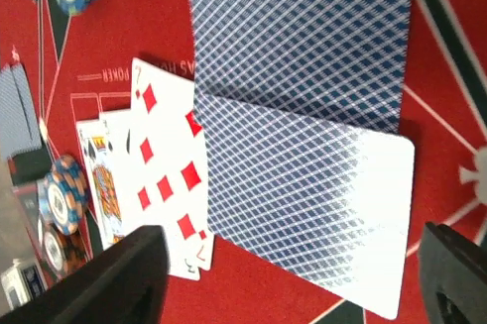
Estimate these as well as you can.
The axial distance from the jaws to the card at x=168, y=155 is three inches.
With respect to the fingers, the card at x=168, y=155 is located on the left.
